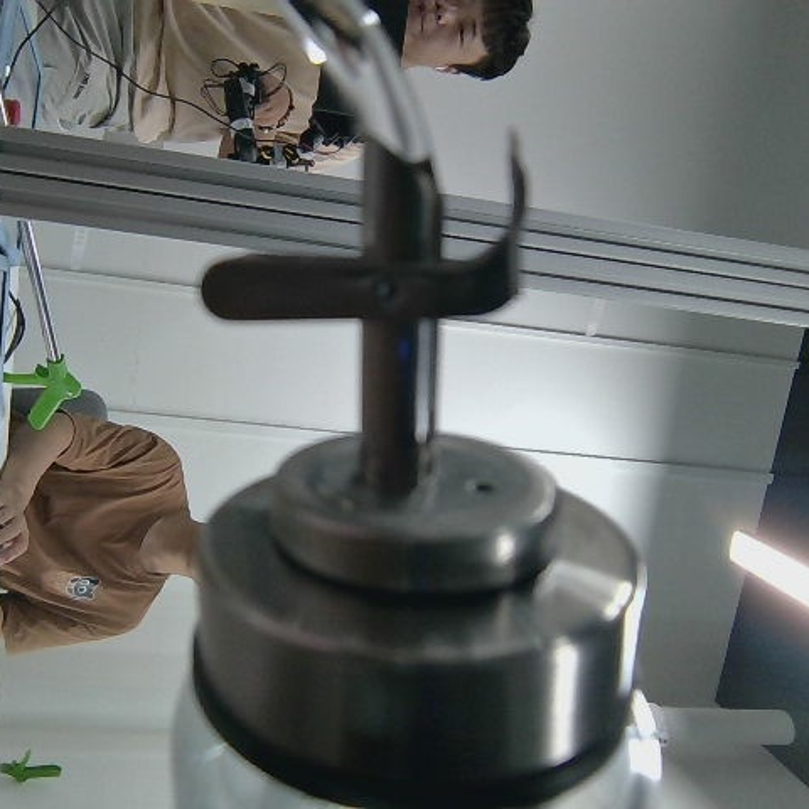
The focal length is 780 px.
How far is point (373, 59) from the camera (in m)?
0.20
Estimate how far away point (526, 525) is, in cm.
16.4
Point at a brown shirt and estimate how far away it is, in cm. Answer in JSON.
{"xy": [80, 585], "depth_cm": 156.8}
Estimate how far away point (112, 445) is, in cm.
153.2
